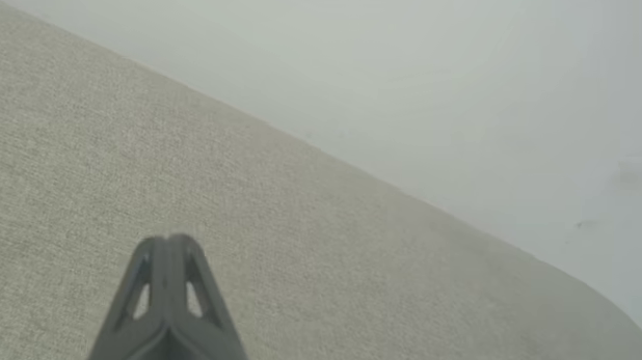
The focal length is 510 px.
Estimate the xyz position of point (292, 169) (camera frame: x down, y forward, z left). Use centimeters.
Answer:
(-0.9, 42.7, 2.4)

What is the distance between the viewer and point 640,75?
2.498ft

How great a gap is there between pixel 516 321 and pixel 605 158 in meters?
0.47

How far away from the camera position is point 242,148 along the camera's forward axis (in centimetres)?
40.1

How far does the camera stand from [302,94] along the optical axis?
67.9cm

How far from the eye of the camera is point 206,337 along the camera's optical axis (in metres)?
0.07

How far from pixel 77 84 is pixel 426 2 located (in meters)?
0.44

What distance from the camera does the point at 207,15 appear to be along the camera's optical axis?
0.59m

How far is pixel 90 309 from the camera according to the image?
0.20 metres

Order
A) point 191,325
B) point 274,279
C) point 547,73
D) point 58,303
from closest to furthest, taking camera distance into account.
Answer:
point 191,325
point 58,303
point 274,279
point 547,73

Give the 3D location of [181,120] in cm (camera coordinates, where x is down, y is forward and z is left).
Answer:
(-4.7, 38.0, 10.5)

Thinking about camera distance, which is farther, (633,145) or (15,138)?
(633,145)

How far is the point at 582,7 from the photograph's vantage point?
69.0 cm

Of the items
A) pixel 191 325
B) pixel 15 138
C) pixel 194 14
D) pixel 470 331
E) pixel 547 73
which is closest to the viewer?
pixel 191 325

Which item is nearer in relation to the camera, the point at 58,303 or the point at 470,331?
the point at 58,303

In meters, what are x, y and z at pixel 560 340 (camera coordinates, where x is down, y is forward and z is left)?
(0.136, 0.480, -0.197)

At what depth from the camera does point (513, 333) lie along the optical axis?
1.420 ft

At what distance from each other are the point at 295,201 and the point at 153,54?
1.093ft

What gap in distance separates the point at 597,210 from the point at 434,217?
47.0 centimetres

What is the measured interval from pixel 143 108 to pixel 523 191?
2.095 feet

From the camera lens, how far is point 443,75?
0.70 metres

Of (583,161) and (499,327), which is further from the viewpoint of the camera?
(583,161)

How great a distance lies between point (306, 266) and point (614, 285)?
0.85 meters
